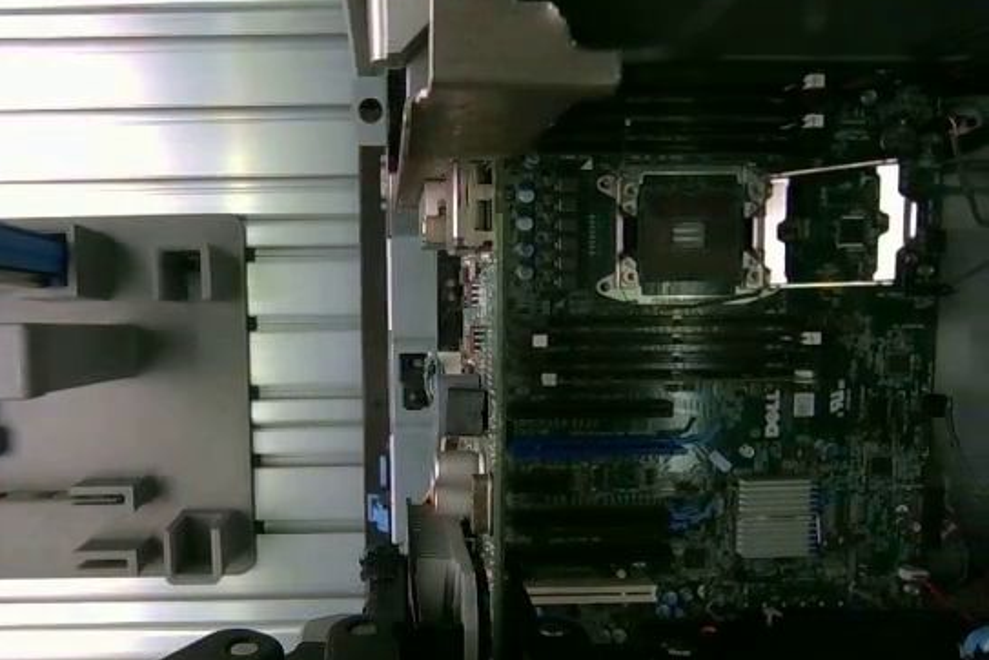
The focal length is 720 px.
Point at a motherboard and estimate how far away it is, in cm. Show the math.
Position in the image: (700, 332)
Edge pixels: (685, 152), (737, 612)
Apparent size = √((737 - 685)² + (612 - 152)²) = 463 px
Physical size ≈ 26.2 cm
Depth = focal length × physical size / apparent size = 720 × 26.2 / 463 = 40.7 cm
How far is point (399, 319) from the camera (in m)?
0.247
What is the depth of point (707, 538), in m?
0.406
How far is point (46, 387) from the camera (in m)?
0.286
